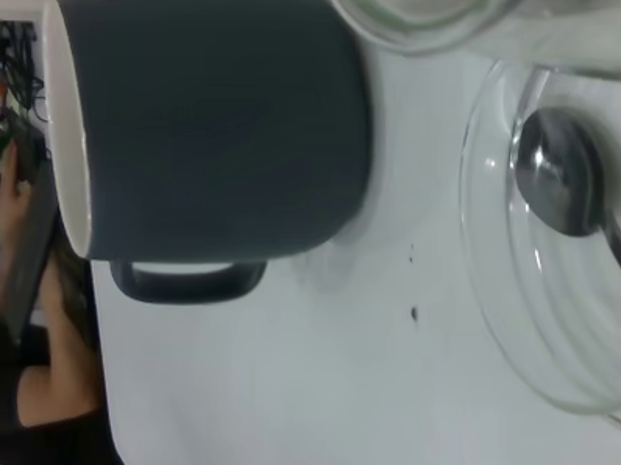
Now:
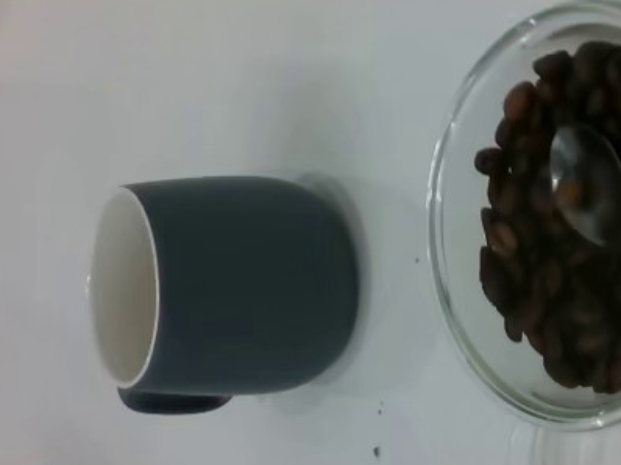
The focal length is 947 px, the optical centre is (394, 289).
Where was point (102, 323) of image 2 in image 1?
[70, 192]
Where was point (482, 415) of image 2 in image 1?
[517, 229]
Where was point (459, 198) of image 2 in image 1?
out of view
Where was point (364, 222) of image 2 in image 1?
hidden
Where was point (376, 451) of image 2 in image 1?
[414, 313]
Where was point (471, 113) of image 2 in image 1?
out of view
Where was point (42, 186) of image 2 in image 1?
hidden
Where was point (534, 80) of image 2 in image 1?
out of view
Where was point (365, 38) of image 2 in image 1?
out of view
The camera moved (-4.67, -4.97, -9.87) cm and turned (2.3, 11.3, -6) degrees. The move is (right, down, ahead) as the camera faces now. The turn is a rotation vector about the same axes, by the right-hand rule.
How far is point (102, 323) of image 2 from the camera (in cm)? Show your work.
Match in image 1: (70, 192)
Lens distortion: small
Corrected for the turn = (70, 192) rotated by (-2.3, -11.3, 6) degrees = (-143, 177)
Shift in x = -143 − 102 = -245 px
Pixels from centre = -143 − 394 = -537 px
Depth = (focal length × move right − pixels from centre × move ahead) / shift = (947 × (-4.67) − (-537) × (-9.87)) / (-245) = (-4422.49 − 5300.19) / (-245) = -9722.68 / (-245) = 39.7 cm
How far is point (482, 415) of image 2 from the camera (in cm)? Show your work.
Match in image 1: (517, 229)
Lens distortion: small
Corrected for the turn = (517, 229) rotated by (-2.3, -11.3, 6) degrees = (333, 271)
Shift in x = 333 − 482 = -149 px
Pixels from centre = 333 − 394 = -61 px
Depth = (focal length × move right − pixels from centre × move ahead) / shift = (947 × (-4.67) − (-61) × (-9.87)) / (-149) = (-4422.49 − 602.07) / (-149) = -5024.56 / (-149) = 33.7 cm
